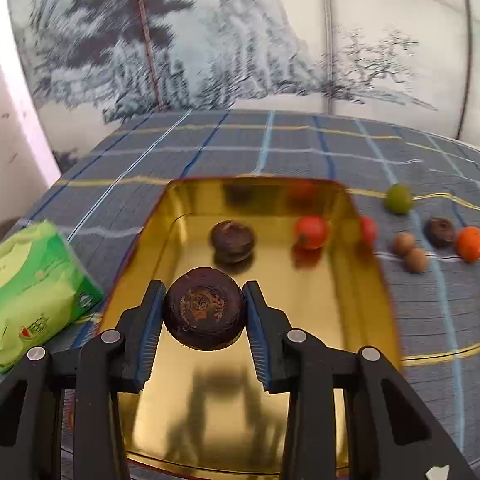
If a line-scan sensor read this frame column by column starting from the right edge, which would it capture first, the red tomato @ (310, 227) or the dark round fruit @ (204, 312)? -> the red tomato
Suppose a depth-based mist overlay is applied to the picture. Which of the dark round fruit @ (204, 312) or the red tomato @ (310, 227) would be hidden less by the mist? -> the dark round fruit
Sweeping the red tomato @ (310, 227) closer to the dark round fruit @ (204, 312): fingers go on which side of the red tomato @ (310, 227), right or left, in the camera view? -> right
